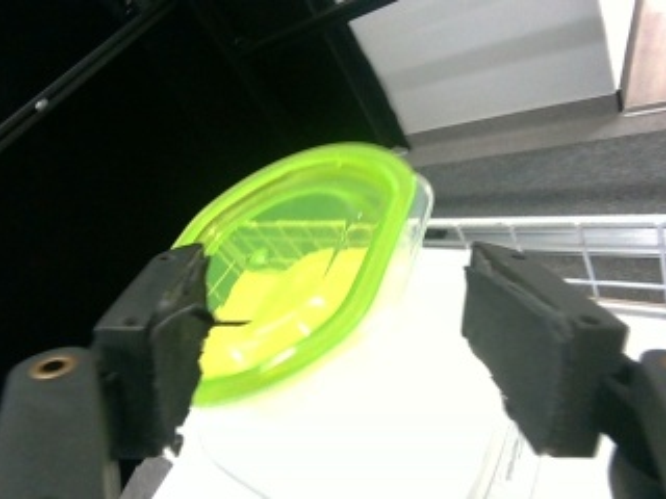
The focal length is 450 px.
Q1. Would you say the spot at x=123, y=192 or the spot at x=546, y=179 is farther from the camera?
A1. the spot at x=546, y=179

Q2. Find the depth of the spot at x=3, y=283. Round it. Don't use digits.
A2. ninety-three centimetres

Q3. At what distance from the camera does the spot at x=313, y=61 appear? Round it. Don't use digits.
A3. one hundred twenty-three centimetres

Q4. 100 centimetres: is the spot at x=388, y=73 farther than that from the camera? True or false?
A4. true

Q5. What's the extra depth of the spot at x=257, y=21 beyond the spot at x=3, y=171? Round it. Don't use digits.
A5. thirty-one centimetres

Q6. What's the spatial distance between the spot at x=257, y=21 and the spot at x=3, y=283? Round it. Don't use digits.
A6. ninety-one centimetres

